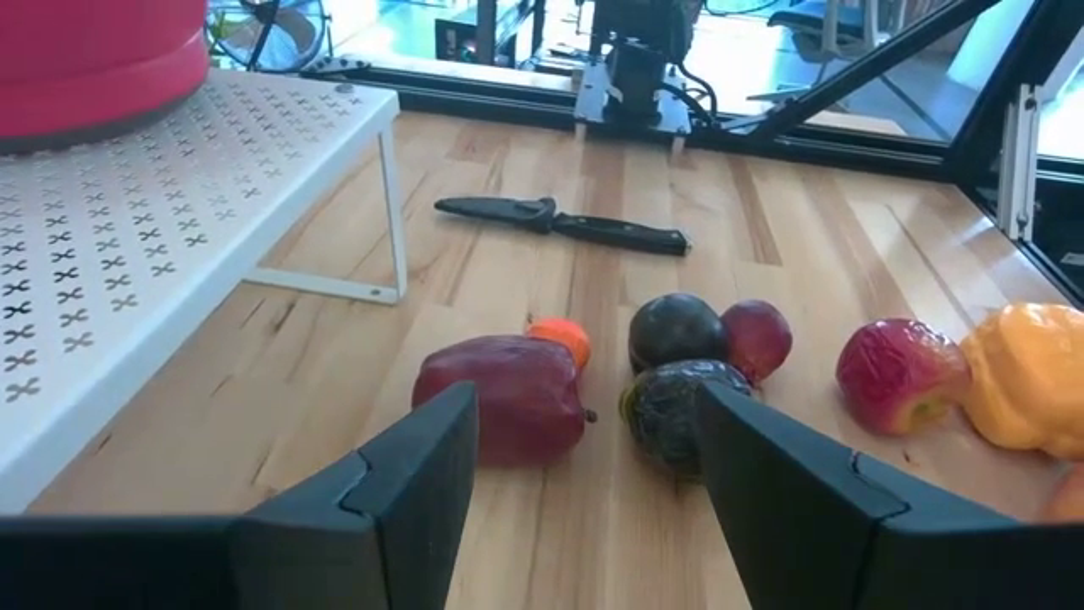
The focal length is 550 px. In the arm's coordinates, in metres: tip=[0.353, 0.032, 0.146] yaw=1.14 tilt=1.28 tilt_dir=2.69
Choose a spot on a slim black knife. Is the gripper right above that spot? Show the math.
Slim black knife: at (532, 214)
Spot straight below the gripper: below the picture
Offset right in the picture ≈ -0.012 m
Offset up in the picture ≈ 0.327 m
Picture right, in the arm's axes = (cos(yaw), sin(yaw)) = (cos(1.14), sin(1.14)) = (0.418, 0.909)
Picture up, in the arm's axes = (-sin(yaw), cos(yaw)) = (-0.909, 0.418)
Move = offset right * picture right + offset up * picture up = -0.012 * (0.418, 0.909) + 0.327 * (-0.909, 0.418) = (-0.302, 0.126) m
Target = tip + move = (0.353, 0.032) + (-0.302, 0.126) = (0.051, 0.158) m
Distance to move = sqrt((-0.302)^2 + 0.126^2) = 0.327 m
Lined up (within 0.02 m)? 0.327 >= 0.02, so no
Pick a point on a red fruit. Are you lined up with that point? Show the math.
Red fruit: at (754, 322)
Spot straight below the gripper: below the picture
Offset right in the picture ≈ 0.118 m
Offset up in the picture ≈ 0.174 m
Picture right, in the arm's axes = (cos(yaw), sin(yaw)) = (cos(1.14), sin(1.14)) = (0.418, 0.909)
Picture up, in the arm's axes = (-sin(yaw), cos(yaw)) = (-0.909, 0.418)
Move = offset right * picture right + offset up * picture up = 0.118 * (0.418, 0.909) + 0.174 * (-0.909, 0.418) = (-0.109, 0.180) m
Target = tip + move = (0.353, 0.032) + (-0.109, 0.180) = (0.244, 0.212) m
Distance to move = sqrt((-0.109)^2 + 0.180^2) = 0.210 m
Lined up (within 0.02 m)? 0.210 >= 0.02, so no
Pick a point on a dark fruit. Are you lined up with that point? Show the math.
Dark fruit: at (674, 329)
Spot straight below the gripper: below the picture
Offset right in the picture ≈ 0.067 m
Offset up in the picture ≈ 0.158 m
Picture right, in the arm's axes = (cos(yaw), sin(yaw)) = (cos(1.14), sin(1.14)) = (0.418, 0.909)
Picture up, in the arm's axes = (-sin(yaw), cos(yaw)) = (-0.909, 0.418)
Move = offset right * picture right + offset up * picture up = 0.067 * (0.418, 0.909) + 0.158 * (-0.909, 0.418) = (-0.116, 0.127) m
Target = tip + move = (0.353, 0.032) + (-0.116, 0.127) = (0.237, 0.159) m
Distance to move = sqrt((-0.116)^2 + 0.127^2) = 0.172 m
Lined up (within 0.02 m)? 0.172 >= 0.02, so no
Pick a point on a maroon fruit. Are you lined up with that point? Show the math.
Maroon fruit: at (517, 366)
Spot straight below the gripper: below the picture
Offset right in the picture ≈ -0.017 m
Offset up in the picture ≈ 0.116 m
Picture right, in the arm's axes = (cos(yaw), sin(yaw)) = (cos(1.14), sin(1.14)) = (0.418, 0.909)
Picture up, in the arm's axes = (-sin(yaw), cos(yaw)) = (-0.909, 0.418)
Move = offset right * picture right + offset up * picture up = -0.017 * (0.418, 0.909) + 0.116 * (-0.909, 0.418) = (-0.113, 0.033) m
Target = tip + move = (0.353, 0.032) + (-0.113, 0.033) = (0.240, 0.065) m
Distance to move = sqrt((-0.113)^2 + 0.033^2) = 0.118 m
Lined up (within 0.02 m)? 0.118 >= 0.02, so no
